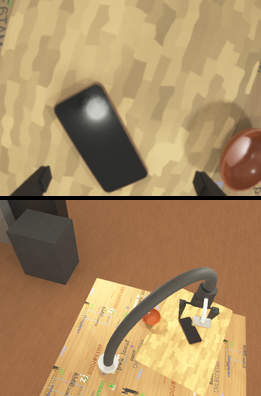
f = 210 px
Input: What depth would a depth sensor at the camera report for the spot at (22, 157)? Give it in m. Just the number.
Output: 0.26
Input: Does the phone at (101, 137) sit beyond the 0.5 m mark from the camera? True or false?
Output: false
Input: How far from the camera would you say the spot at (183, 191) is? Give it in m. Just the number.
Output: 0.28
